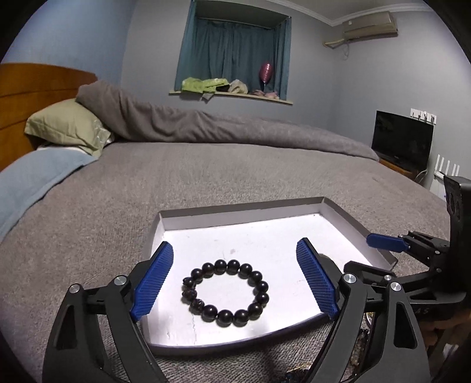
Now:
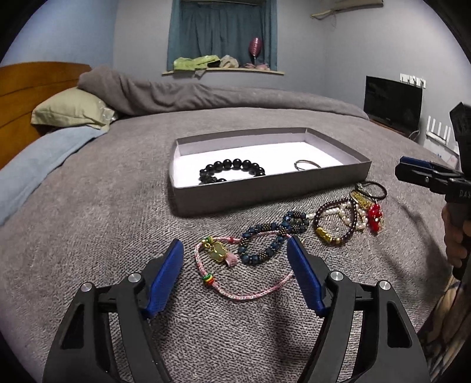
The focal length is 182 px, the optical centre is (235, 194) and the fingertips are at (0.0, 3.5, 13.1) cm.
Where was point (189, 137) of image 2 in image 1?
[176, 209]
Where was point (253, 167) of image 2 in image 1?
[253, 277]
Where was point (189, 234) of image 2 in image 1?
out of view
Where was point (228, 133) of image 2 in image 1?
[226, 207]
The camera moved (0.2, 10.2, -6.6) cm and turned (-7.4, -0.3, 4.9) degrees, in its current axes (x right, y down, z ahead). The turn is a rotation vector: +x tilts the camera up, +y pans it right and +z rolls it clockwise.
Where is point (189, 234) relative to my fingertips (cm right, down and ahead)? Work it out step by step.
Match in image 1: out of view, so can't triangulate
Estimated depth ≈ 15.1 cm
Right of the camera ≈ -3.9 cm
Down from the camera ≈ 3.5 cm
From the fingertips = (right, down, depth) − fingertips = (-3.9, 3.5, 15.1) − (0.0, 3.5, 13.1) = (-3.9, 0.0, 2.0) cm
Between the fingers? no
